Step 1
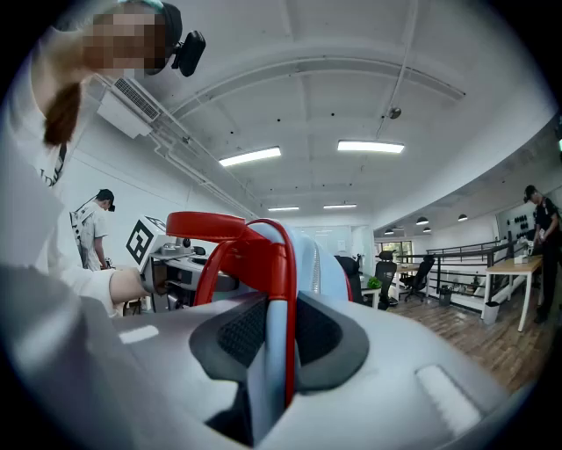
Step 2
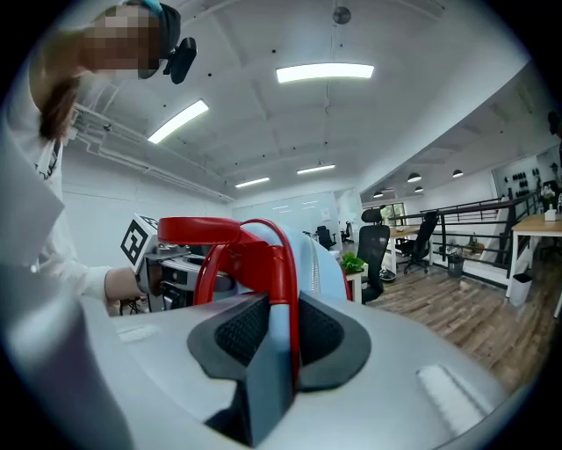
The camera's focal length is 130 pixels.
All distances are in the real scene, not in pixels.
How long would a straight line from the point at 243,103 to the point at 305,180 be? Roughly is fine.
Approximately 3.5 m.
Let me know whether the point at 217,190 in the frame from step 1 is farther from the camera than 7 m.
no
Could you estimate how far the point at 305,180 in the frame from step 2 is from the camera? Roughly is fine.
I'd estimate 5.1 m.
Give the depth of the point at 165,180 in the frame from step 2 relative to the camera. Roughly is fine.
The point at 165,180 in the frame from step 2 sits about 2.6 m away.
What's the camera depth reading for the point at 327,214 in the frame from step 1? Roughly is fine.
It's about 5.8 m away.
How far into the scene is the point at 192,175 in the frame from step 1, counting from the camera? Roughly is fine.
Its depth is about 2.5 m.
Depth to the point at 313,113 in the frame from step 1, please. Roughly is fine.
It's about 2.1 m away.
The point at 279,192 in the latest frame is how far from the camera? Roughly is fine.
Around 5.3 m.
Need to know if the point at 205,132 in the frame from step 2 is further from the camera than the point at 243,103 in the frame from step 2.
yes
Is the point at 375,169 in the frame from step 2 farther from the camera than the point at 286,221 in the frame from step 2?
no
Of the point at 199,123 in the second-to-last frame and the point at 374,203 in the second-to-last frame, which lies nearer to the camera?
I'd say the point at 199,123 in the second-to-last frame.
